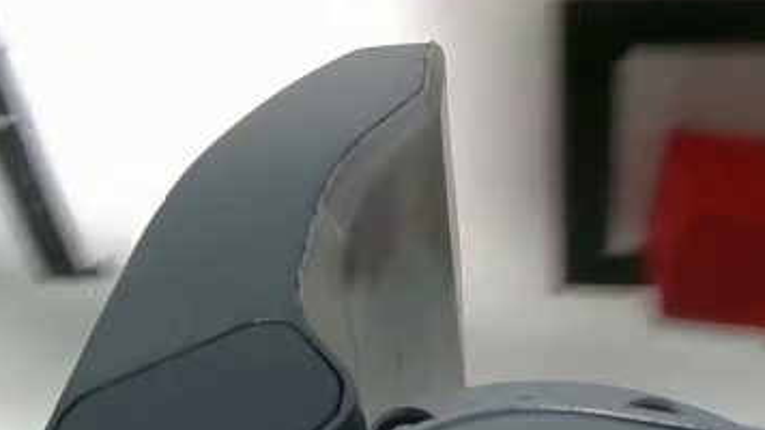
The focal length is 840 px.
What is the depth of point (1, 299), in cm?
32.0
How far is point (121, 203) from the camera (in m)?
0.285
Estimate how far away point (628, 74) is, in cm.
23.4
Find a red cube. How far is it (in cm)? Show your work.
Position in the image: (748, 235)
Opposite edges: (735, 323), (762, 140)
Apparent size = sqrt((762 - 735)**2 + (323 - 140)**2) = 185 px
Real size ~ 5.1 cm
Distance from the camera = focal length * real size / apparent size = 840 * 5.1 / 185 = 23.2 cm
